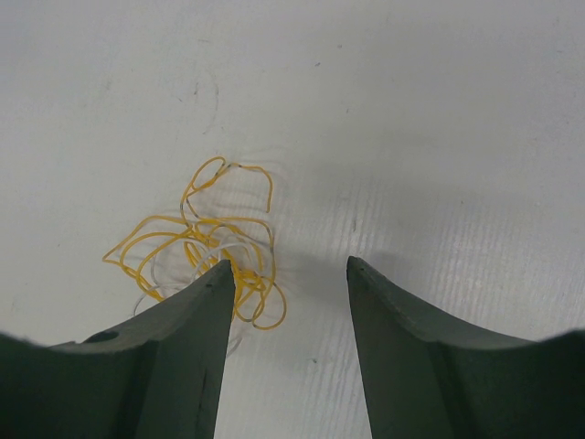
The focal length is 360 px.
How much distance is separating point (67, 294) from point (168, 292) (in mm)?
91

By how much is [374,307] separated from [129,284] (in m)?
0.204

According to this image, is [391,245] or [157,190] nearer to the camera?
[391,245]

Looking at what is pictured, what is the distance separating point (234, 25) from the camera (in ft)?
0.779

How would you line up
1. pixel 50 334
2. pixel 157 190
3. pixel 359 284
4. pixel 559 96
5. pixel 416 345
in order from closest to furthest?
pixel 416 345, pixel 359 284, pixel 559 96, pixel 157 190, pixel 50 334

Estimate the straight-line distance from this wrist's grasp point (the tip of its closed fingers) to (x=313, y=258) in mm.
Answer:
64

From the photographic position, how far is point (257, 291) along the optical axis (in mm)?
220

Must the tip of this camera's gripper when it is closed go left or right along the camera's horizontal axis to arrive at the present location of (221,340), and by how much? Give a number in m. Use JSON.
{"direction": "left", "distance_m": 0.023}

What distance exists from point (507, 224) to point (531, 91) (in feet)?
0.229

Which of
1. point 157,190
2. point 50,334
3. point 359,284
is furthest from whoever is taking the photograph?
point 50,334

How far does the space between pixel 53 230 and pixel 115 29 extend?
160 millimetres

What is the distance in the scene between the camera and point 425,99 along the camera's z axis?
199mm

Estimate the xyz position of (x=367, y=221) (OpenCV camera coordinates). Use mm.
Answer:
(42, -2, 204)

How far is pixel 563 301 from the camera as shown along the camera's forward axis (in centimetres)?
17.3

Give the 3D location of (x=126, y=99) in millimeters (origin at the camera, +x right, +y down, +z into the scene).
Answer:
(-123, -92, 260)

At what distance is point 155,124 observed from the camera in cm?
25.1

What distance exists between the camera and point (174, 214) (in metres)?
0.242

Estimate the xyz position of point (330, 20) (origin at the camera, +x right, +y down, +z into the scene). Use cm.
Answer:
(2.3, -12.5, 21.8)

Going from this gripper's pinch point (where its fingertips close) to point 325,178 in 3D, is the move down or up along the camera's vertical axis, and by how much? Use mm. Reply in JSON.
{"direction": "up", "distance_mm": 45}

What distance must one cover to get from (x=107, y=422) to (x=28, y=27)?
36.2 cm

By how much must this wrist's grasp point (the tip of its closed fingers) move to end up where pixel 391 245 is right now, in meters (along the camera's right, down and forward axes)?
(0.056, -0.006, 0.050)

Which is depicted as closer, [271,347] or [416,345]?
[416,345]

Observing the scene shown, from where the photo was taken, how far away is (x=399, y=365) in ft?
0.258

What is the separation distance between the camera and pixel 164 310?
93mm

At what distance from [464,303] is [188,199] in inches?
7.03

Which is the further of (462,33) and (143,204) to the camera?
(143,204)

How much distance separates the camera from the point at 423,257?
19.4cm
